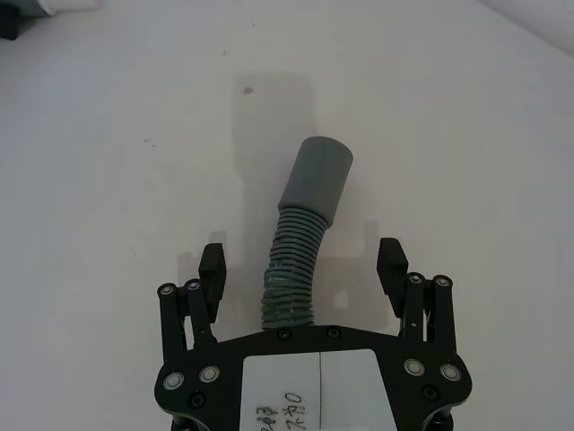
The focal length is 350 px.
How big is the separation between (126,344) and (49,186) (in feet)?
0.33

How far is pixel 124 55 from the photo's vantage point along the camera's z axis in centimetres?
22.4

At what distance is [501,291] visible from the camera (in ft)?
0.65

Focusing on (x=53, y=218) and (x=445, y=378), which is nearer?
(x=445, y=378)

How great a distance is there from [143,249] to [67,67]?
12.6 centimetres

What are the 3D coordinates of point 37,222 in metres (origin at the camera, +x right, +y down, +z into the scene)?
(-0.139, 0.004, 0.193)

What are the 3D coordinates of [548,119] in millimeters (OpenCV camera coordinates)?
(171, -63, 230)

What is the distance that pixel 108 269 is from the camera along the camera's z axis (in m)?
0.19

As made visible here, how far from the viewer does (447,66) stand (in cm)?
24.0

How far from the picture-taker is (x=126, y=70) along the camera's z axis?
22.1 centimetres

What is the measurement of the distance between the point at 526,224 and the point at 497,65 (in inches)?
4.47

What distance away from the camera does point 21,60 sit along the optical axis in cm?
21.5

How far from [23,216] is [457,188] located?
0.25 m

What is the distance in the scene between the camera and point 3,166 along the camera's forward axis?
196mm

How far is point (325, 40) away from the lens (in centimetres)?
24.3

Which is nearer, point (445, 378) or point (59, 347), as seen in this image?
point (445, 378)

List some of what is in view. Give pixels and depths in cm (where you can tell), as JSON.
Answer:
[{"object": "white table", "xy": [108, 180], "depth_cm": 20.2}, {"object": "corrugated hose", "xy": [295, 270]}, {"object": "white label", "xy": [318, 378]}]

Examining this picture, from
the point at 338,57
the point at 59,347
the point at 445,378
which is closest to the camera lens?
the point at 445,378
